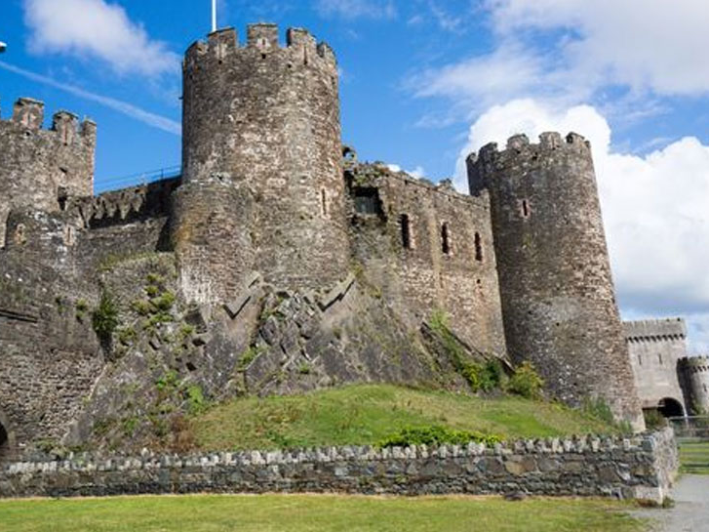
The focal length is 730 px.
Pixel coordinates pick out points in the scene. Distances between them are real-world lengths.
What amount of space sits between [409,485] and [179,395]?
10074 millimetres

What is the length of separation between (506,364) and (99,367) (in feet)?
62.7

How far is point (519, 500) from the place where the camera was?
14.0 meters

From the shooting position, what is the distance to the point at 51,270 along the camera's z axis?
75.2 ft

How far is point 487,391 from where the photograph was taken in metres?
31.3

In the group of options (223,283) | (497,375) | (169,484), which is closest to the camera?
(169,484)

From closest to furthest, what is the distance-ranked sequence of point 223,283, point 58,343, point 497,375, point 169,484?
point 169,484
point 58,343
point 223,283
point 497,375

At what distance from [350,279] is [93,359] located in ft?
33.8

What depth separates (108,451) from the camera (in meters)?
20.9

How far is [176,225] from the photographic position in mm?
26776

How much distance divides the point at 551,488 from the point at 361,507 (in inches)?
143

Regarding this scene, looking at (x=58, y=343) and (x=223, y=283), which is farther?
(x=223, y=283)

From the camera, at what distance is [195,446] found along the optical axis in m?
19.9

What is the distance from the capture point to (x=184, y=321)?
24718mm

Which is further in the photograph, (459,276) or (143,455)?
(459,276)

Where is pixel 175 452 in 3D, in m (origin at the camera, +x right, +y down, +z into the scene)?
(-4.88, 5.06, 19.82)

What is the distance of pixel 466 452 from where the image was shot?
14.8 metres

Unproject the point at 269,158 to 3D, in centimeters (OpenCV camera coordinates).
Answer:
(-337, -426, 2905)

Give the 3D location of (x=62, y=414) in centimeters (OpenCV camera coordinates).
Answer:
(-874, 444, 2176)

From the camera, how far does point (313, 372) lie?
24722 mm

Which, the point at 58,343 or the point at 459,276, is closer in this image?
the point at 58,343

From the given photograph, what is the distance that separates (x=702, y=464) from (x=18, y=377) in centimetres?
2034

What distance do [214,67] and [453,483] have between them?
2143 cm
